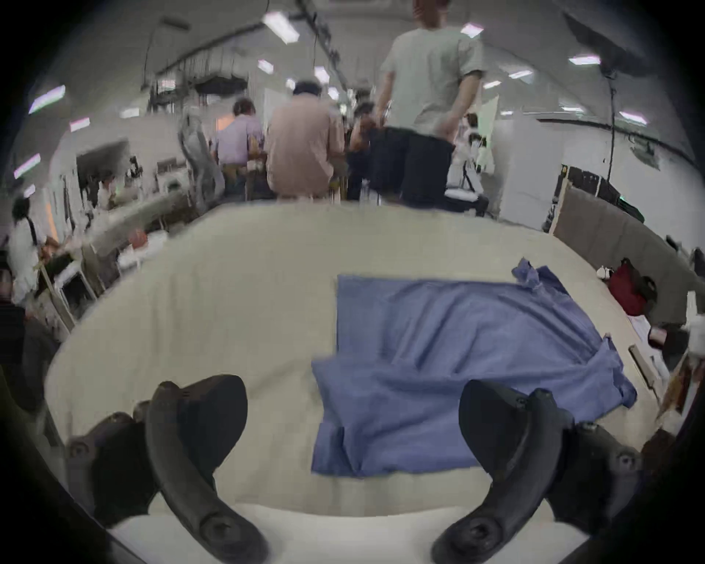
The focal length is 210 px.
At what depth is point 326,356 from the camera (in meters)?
0.275

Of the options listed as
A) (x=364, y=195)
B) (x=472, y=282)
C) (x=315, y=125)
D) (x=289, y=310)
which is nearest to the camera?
(x=289, y=310)

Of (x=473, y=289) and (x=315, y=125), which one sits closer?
(x=473, y=289)

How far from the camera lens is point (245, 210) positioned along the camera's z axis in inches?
34.89

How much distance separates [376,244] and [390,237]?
73 mm

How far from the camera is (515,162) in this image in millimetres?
2116

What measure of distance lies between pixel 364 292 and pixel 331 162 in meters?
1.264

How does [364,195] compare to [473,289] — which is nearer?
[473,289]

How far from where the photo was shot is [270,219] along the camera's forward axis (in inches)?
29.59

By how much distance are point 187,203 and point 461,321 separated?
223.0 centimetres

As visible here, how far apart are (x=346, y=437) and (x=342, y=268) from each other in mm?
346

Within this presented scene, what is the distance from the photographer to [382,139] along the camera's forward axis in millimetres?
1549

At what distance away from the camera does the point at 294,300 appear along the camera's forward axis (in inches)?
14.68

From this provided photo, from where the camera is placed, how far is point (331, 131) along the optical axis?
1121 mm

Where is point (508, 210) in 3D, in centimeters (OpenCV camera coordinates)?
(240.5, -111.5, 254.5)

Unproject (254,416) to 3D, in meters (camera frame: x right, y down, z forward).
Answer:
(-0.114, 0.155, 0.193)

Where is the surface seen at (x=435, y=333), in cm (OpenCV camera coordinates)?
(13.2, 8.1, 31.2)

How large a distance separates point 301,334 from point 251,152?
5.298 feet

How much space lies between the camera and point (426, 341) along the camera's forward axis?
299 mm

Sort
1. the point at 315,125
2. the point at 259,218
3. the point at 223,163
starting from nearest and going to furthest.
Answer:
the point at 259,218 < the point at 315,125 < the point at 223,163

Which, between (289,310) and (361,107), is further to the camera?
(361,107)

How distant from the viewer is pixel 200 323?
1.005 ft

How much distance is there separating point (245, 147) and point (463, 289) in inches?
66.42
